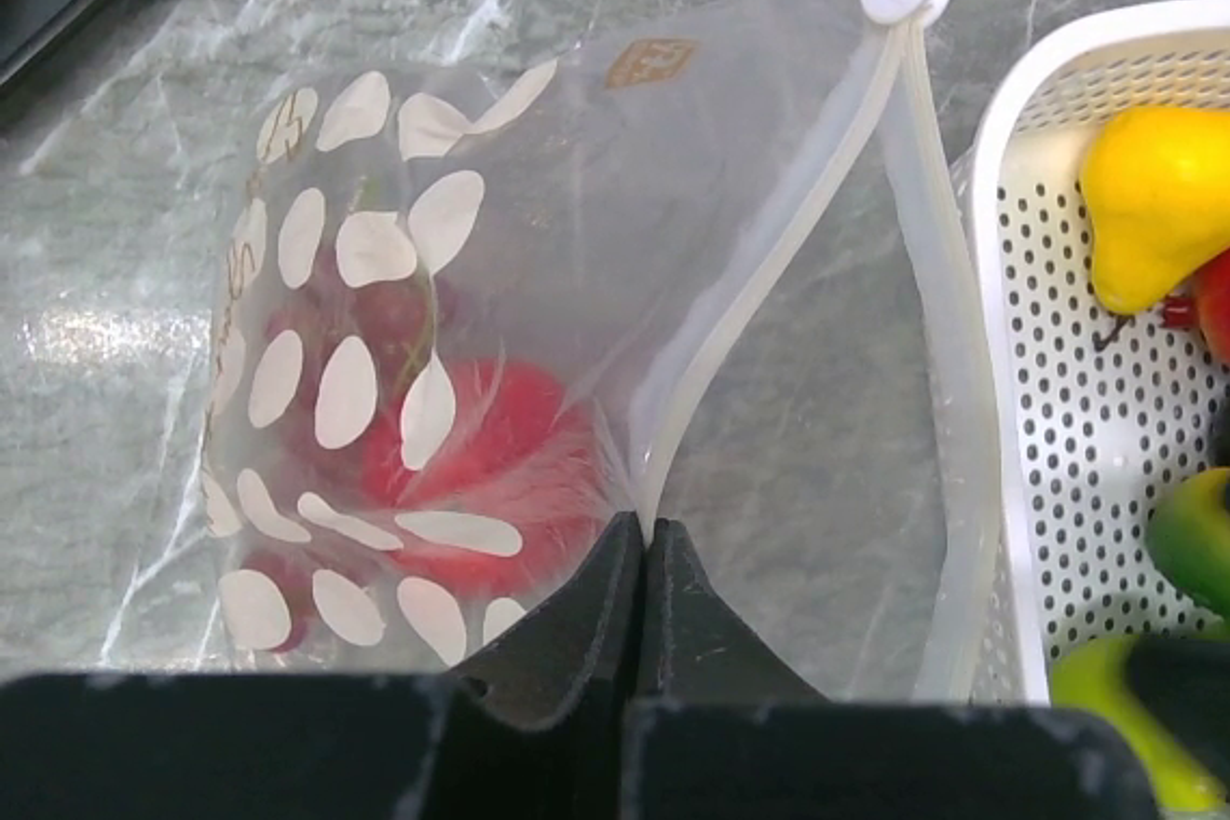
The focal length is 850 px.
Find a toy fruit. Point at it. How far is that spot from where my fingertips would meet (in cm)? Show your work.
Where the fingertips would meet: at (653, 537), depth: about 14.9 cm
Toy fruit: at (1177, 182), depth: about 34.1 cm
Ahead = object depth - fingertip depth = 34.1 - 14.9 = 19.2 cm
Right of the fingertips: about 20.6 cm
Down from the fingertips: about -12.2 cm
Total distance = sqrt(ahead^2 + right^2 + down^2) = sqrt(19.2^2 + 20.6^2 + (-12.2)^2) = 30.7 cm
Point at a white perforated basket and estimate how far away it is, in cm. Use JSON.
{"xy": [1105, 430], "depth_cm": 40.2}
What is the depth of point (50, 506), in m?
0.296
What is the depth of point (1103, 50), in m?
0.309
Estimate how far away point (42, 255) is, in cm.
29.3
